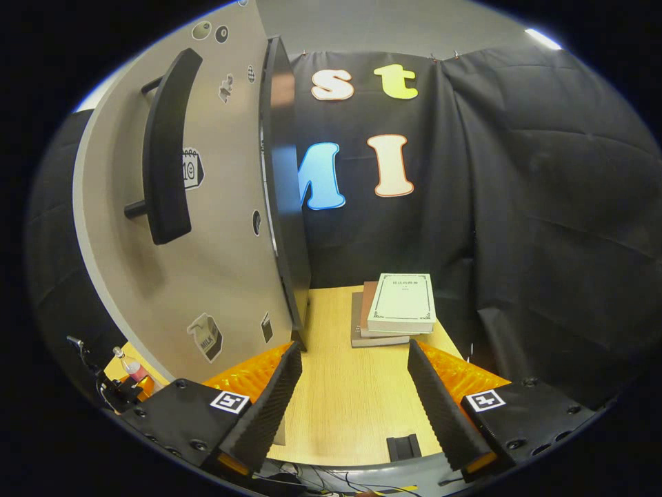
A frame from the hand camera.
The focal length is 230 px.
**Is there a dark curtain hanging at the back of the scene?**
Yes, there is.

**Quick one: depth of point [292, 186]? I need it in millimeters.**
520 mm

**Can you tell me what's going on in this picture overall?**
A gripper with two dark-edged, orange fingers is reaching over a light wooden surface. A pale door with a big dark handle and some stickers stands open on the left, and a few things are stacked toward the back. Behind it all hangs black fabric decorated with colourful cut-out shapes.

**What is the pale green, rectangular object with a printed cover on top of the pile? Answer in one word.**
Book

